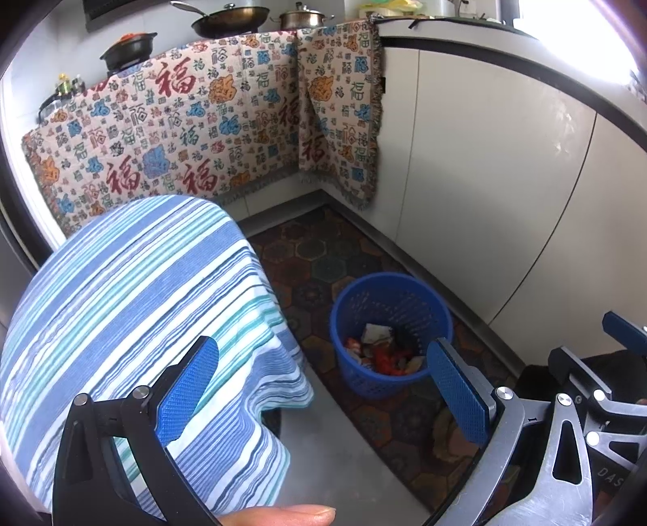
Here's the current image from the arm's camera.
pixel <316, 247> distance to camera - 39.7 inches
pixel <501, 367> distance to camera - 23.6 inches
pixel <266, 458> distance to camera - 7.2 inches
pixel <360, 113> distance to camera - 24.2 inches
pixel <161, 332> distance to camera - 9.0 inches
pixel <409, 76> distance to camera - 18.1 inches
pixel <438, 440> depth (from camera) - 19.0 inches
